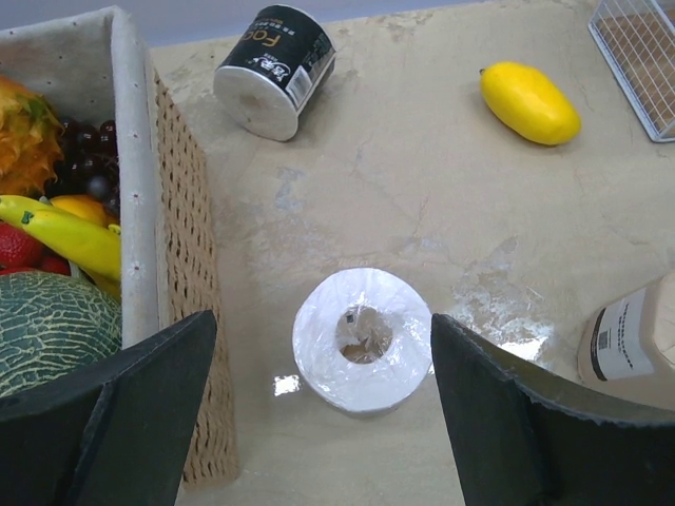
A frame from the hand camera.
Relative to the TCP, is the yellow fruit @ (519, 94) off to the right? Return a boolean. true
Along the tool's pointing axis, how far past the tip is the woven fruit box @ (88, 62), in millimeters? 268 millimeters or so.
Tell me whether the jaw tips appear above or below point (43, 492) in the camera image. The jaw tips appear above point (43, 492) in the camera image.
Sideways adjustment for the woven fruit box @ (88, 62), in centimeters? Approximately 20.4 centimeters left.
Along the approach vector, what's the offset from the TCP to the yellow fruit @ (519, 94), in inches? Close to 13.0 inches.
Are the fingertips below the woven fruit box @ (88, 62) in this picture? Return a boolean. True.
